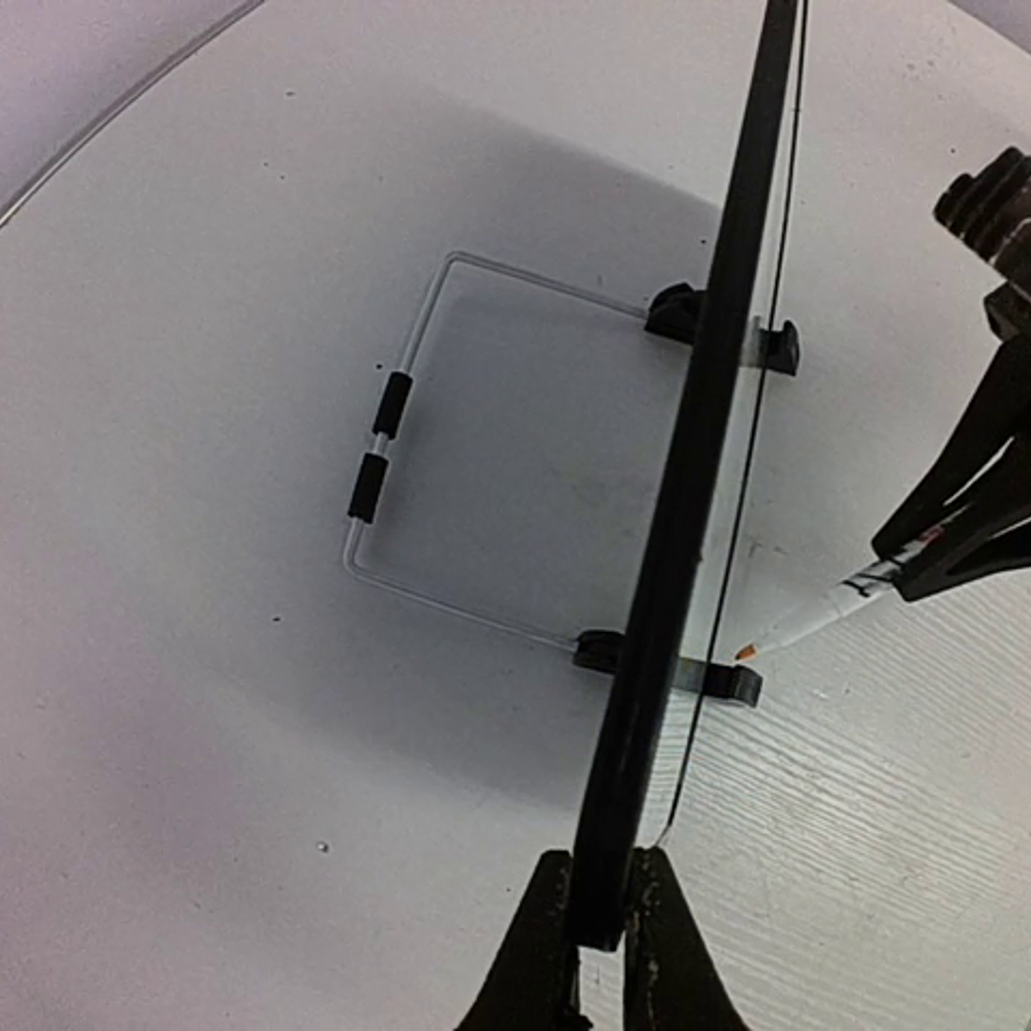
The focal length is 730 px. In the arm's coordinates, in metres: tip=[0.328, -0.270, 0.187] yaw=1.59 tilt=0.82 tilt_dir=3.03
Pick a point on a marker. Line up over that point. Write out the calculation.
Marker: pixel (868, 585)
Where the gripper would land: (610, 872)
Error right in the image ≈ 0.092 m
Error up in the image ≈ 0.067 m
Image right, in the arm's axes = (cos(yaw), sin(yaw)) = (cos(1.59), sin(1.59)) = (-0.019, 1.000)
Image up, in the arm's axes = (-sin(yaw), cos(yaw)) = (-1.000, -0.019)
Move = error right · image right + error up · image up = 0.092 · (-0.019, 1.000) + 0.067 · (-1.000, -0.019) = (-0.069, 0.091) m
Target = tip + move = (0.328, -0.270) + (-0.069, 0.091) = (0.259, -0.179) m
Length of the move = √((-0.069)² + 0.091²) = 0.114 m
Lined up to begin with (within 0.02 m)? 0.114 ≥ 0.02, so no
